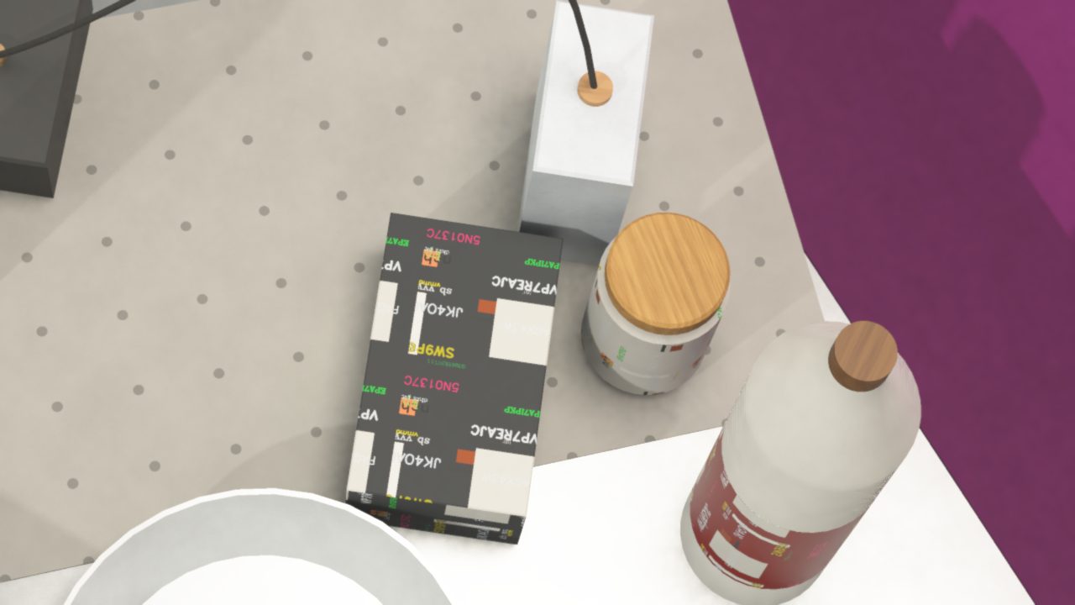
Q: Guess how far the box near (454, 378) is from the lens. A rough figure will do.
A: The box near (454, 378) has a depth from the camera of 1.5 m.
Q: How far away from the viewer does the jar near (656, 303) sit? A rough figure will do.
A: From the lens, the jar near (656, 303) is about 1.5 m away.
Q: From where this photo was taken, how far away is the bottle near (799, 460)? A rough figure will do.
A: From where the picture was taken, the bottle near (799, 460) is about 1.3 m away.
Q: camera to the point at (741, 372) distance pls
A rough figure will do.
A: The point at (741, 372) has a depth from the camera of 1.6 m.
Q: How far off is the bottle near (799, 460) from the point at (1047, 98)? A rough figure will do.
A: Taking depth into account, the point at (1047, 98) and the bottle near (799, 460) are 0.5 m apart.
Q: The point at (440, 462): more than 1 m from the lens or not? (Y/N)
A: Y.
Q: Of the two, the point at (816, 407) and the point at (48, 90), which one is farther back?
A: In this photo, of the point at (816, 407) and the point at (48, 90), the more distant one is the point at (48, 90).
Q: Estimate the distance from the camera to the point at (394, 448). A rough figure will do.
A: Along the camera's viewing axis, the point at (394, 448) is 1.5 m out.
